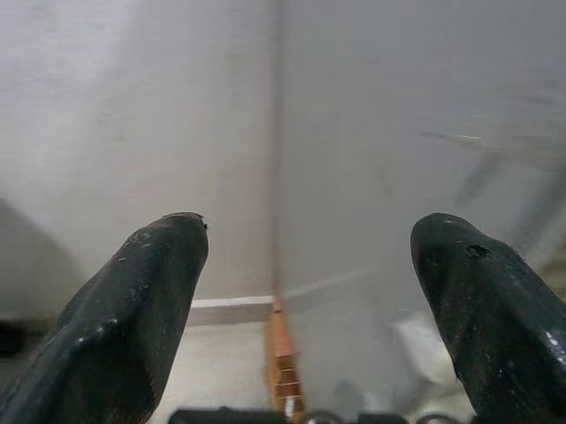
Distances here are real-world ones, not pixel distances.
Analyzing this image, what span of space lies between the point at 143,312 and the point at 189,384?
0.86m

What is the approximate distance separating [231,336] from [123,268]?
885 mm

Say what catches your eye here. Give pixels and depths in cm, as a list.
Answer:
- grey wall (133,106): 54.9 cm

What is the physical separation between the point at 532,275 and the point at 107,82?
58.4 cm

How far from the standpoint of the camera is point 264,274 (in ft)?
2.72

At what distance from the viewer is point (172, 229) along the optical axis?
0.269 ft

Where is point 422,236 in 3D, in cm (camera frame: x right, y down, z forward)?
(3.7, 0.6, 9.7)

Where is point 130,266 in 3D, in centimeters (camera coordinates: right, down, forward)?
(-2.9, 1.0, 6.7)

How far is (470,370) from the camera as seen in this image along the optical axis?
0.07m

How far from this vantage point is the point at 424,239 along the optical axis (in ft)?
0.31

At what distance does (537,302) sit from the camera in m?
0.06

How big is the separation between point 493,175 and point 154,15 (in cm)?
49.2

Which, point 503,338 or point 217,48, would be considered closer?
point 503,338

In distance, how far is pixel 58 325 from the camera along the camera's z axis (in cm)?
5.8

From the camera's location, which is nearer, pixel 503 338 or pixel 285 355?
pixel 503 338

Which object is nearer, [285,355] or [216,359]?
[285,355]

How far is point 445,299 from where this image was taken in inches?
3.31

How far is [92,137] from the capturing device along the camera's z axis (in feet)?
1.87
